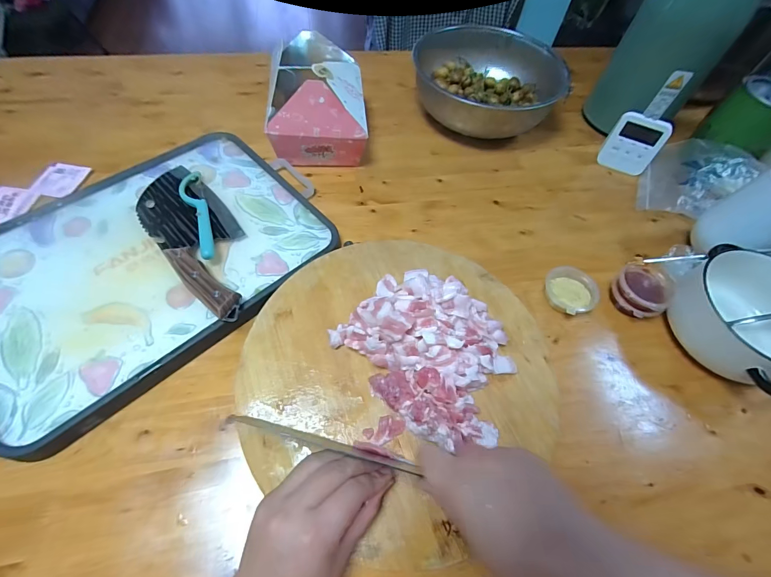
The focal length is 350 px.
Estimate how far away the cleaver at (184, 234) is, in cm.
43.0
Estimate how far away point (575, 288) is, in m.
0.431
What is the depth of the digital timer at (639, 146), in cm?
55.9
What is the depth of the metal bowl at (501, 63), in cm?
62.0
